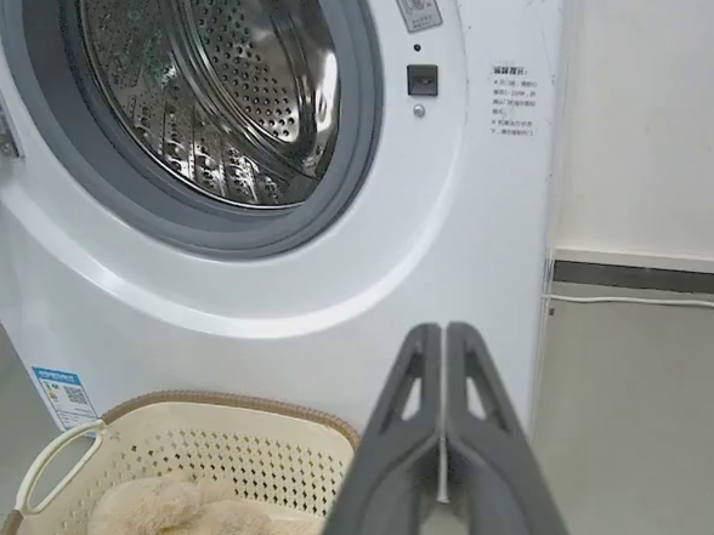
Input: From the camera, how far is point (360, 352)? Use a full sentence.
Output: The scene depth at point (360, 352) is 56.2 centimetres.
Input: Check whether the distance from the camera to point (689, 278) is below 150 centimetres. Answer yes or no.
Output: Yes
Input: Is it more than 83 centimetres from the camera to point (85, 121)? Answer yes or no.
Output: No
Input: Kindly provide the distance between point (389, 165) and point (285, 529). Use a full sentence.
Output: Point (285, 529) lies at a distance from point (389, 165) of about 37.3 centimetres.
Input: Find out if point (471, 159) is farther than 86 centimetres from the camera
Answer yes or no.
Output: No
